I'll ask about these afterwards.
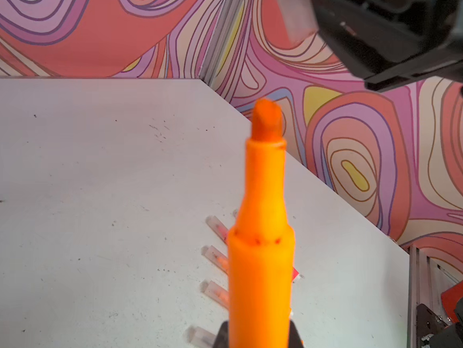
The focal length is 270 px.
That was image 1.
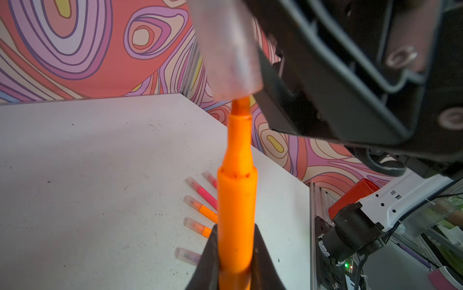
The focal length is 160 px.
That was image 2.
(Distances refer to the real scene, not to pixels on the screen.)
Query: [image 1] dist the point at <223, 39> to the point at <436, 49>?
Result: 76.2 cm
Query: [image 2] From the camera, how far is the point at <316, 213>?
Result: 53.8 cm
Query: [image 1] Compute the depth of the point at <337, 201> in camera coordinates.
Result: 62.0 cm
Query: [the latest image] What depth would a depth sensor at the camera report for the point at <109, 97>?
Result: 54.4 cm
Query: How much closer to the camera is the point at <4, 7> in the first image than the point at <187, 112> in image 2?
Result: 23.4 cm
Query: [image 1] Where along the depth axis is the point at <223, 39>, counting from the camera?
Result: 80.0 cm
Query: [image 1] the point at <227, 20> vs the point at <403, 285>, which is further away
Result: the point at <227, 20>
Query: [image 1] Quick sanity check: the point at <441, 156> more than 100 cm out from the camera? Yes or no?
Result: no
